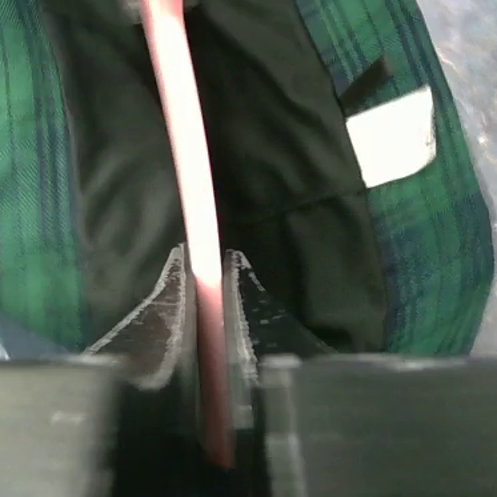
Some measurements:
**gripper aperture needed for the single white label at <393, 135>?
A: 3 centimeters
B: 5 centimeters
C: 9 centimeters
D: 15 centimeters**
A

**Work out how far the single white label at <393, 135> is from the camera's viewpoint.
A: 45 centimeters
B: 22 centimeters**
B

